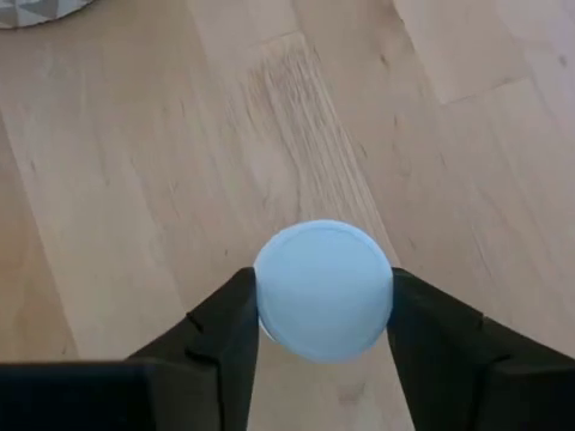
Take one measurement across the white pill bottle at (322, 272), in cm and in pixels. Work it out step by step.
Real span ~ 3.5 cm
Edges: (319, 221), (329, 362)
Span in pixels = sqrt((329 - 319)**2 + (362 - 221)**2) = 141 px
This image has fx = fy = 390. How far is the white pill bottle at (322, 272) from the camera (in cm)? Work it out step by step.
Distance from the camera = focal length * real span / span in pixels = 390 * 3.5 / 141 = 9.7 cm
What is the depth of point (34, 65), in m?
0.173
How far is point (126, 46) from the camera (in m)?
0.176
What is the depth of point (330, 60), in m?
0.180
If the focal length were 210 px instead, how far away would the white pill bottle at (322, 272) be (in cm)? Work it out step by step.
Distance from the camera = focal length * real span / span in pixels = 210 * 3.5 / 141 = 5.2 cm
